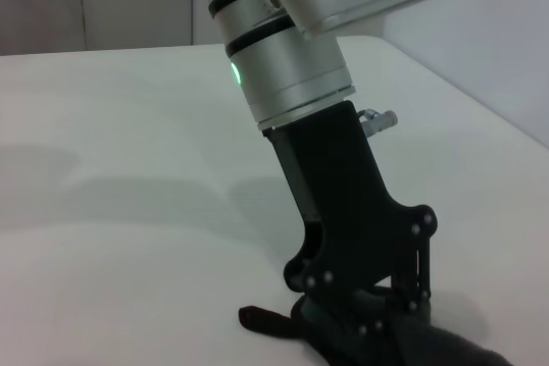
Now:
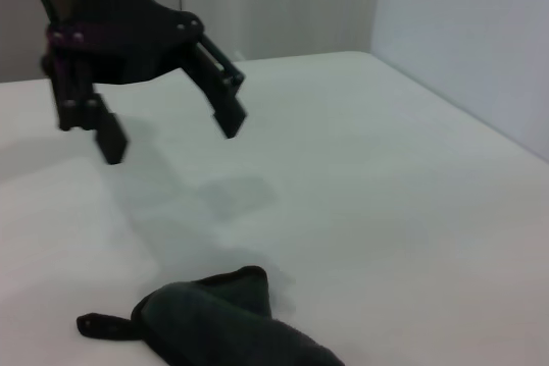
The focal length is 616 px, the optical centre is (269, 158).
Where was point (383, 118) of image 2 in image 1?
[392, 104]
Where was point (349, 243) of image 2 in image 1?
hidden
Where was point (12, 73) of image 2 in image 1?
[20, 47]
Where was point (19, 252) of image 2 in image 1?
[25, 224]
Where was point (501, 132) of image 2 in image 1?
[512, 122]
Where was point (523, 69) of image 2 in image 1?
[537, 59]
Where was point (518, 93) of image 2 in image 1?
[531, 83]
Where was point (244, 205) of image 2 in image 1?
[251, 186]
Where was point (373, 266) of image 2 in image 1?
hidden
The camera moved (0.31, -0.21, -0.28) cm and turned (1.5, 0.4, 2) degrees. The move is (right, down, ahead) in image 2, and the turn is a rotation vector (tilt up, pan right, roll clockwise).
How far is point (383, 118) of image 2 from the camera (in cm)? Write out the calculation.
In image 1: (392, 104)
Lens distortion: small
Without the rotation = (392, 104) rotated by (-1.5, -0.4, -2) degrees = (386, 116)
Parallax in x = 386 - 383 = 3 px, too small to triangulate
Depth by eye ≈ 67.8 cm
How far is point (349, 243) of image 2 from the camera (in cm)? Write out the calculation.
In image 1: hidden, so can't triangulate
Depth by eye ≈ 47.7 cm
